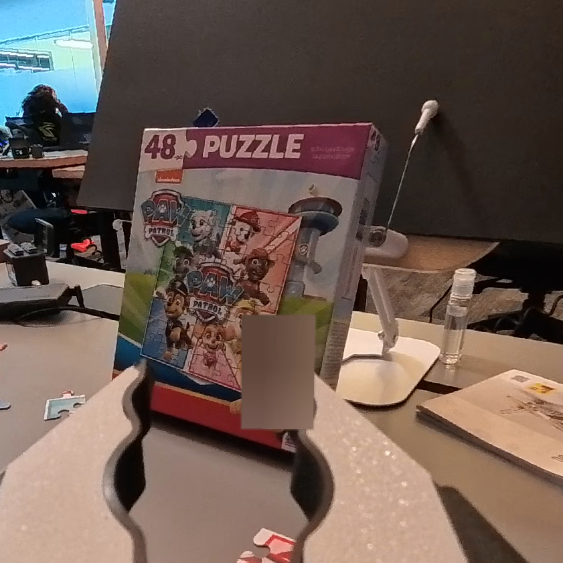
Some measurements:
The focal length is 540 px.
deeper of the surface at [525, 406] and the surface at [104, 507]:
surface at [525, 406]
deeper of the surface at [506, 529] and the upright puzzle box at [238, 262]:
upright puzzle box at [238, 262]
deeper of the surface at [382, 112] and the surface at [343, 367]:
surface at [343, 367]
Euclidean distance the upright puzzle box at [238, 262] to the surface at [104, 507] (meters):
0.32
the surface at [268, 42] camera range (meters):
0.49
